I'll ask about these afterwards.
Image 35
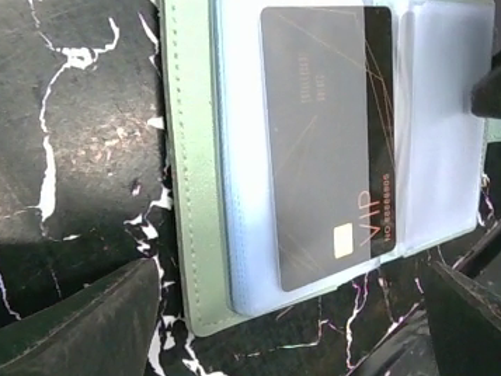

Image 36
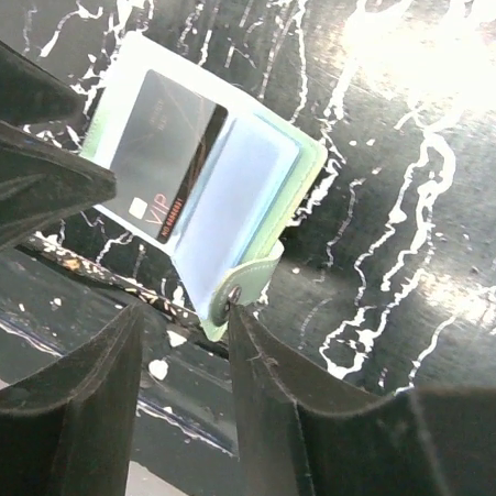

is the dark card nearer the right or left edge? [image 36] Left.
